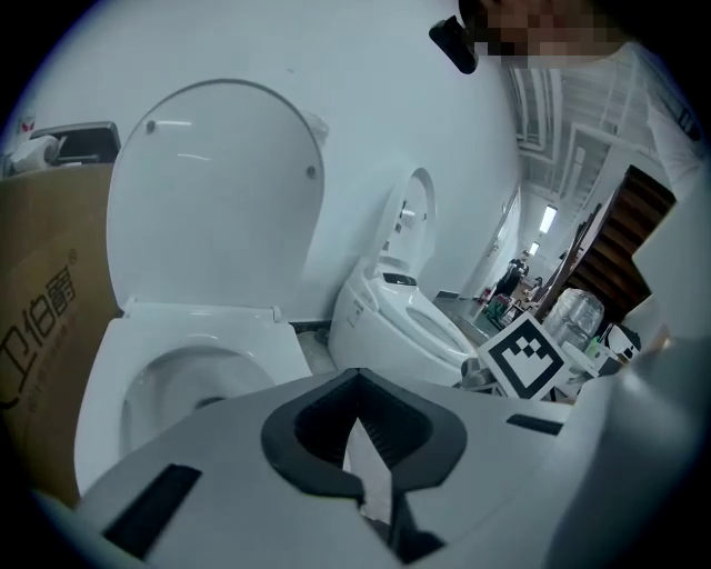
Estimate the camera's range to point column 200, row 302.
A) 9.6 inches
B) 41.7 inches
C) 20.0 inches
A)
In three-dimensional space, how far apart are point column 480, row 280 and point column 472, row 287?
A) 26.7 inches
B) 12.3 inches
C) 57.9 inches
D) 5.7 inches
B)
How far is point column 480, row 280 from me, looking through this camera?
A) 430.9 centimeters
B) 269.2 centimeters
B)
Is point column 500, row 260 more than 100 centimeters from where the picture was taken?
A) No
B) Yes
B)
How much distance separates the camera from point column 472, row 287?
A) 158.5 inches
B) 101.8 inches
B)
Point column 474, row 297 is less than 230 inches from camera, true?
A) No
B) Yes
B)
